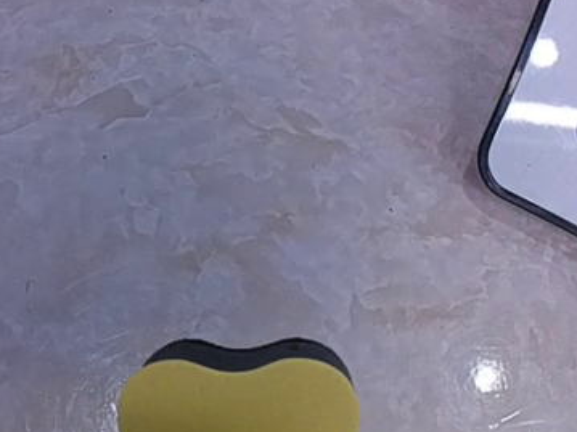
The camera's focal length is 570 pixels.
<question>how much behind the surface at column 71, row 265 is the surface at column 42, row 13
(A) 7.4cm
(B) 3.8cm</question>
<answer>(A) 7.4cm</answer>
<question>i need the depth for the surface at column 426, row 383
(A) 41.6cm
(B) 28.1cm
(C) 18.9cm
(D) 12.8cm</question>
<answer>(B) 28.1cm</answer>
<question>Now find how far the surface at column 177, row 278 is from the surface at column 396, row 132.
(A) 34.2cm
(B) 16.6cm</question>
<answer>(B) 16.6cm</answer>
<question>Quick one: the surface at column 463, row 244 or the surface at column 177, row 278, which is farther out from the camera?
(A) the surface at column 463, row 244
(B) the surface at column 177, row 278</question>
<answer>(A) the surface at column 463, row 244</answer>
